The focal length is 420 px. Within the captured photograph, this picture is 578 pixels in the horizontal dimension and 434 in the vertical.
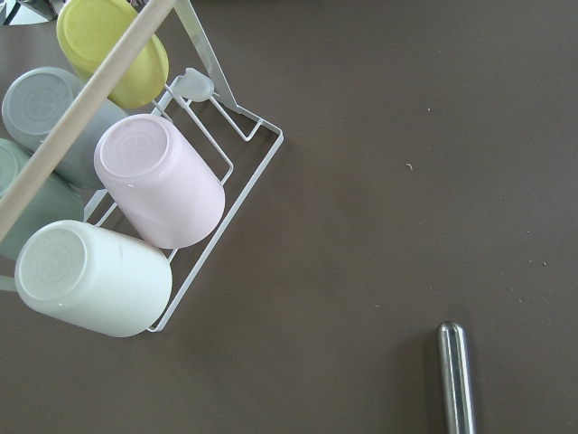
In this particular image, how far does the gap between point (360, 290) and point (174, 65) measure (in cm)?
30.8

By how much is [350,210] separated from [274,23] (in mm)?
226

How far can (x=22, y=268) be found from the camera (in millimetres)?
247

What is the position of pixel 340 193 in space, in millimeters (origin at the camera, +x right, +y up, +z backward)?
(49, 25, -409)

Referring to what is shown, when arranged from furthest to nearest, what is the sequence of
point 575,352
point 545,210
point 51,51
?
point 51,51 → point 545,210 → point 575,352

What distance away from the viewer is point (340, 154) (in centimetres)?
41.8

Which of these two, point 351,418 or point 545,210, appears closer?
point 351,418

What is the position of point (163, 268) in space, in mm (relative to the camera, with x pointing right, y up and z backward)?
(-93, -36, -312)

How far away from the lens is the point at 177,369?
0.383 metres

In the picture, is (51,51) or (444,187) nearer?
(444,187)

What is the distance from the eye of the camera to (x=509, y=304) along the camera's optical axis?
14.71 inches

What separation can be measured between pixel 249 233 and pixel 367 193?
12.0 centimetres

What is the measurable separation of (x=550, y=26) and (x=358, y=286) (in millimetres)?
336

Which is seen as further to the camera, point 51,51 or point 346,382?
point 51,51

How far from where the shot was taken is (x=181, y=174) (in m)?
0.273

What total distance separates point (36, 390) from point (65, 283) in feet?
0.713

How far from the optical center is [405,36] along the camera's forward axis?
0.442 meters

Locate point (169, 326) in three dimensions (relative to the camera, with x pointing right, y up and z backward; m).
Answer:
(-0.112, -0.100, -0.393)

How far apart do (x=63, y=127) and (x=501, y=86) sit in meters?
0.395

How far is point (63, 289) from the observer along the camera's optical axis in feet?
0.794

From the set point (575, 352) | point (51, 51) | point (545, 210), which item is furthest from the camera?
point (51, 51)

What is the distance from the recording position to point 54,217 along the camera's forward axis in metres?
0.306

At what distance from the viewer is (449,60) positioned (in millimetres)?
432
